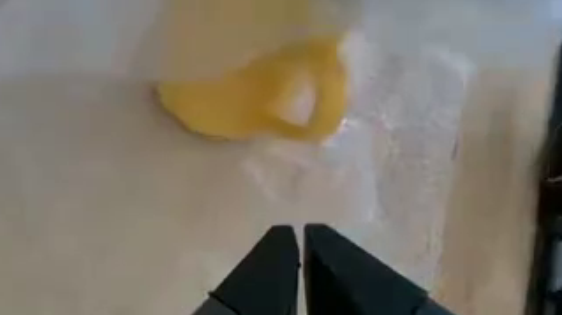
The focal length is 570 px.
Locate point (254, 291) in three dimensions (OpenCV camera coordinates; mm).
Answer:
(-4, 17, 75)

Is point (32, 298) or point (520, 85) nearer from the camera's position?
point (32, 298)

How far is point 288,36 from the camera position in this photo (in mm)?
212

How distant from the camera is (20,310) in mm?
211

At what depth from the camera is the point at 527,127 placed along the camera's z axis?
0.356 m

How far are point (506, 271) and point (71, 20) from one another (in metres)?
0.254

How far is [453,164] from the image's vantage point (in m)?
0.321

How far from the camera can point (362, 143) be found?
11.92 inches

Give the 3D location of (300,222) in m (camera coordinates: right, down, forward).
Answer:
(0.008, 0.031, 0.271)

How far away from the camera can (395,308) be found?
0.070m

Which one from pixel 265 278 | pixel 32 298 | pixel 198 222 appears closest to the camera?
pixel 265 278

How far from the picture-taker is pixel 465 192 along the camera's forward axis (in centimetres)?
31.6

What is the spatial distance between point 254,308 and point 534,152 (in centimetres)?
31.9

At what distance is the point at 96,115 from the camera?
253mm

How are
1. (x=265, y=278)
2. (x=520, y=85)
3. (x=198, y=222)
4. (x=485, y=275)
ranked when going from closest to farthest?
(x=265, y=278), (x=198, y=222), (x=485, y=275), (x=520, y=85)

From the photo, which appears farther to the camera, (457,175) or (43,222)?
(457,175)

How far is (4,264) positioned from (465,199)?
230 mm

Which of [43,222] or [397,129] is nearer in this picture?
[43,222]

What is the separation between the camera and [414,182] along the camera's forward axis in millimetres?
306

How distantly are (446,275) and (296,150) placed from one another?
0.316ft

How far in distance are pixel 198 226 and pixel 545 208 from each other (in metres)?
0.203

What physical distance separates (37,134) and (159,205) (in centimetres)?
6.1

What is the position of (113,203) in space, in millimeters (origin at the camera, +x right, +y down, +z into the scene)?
(-73, 20, 241)
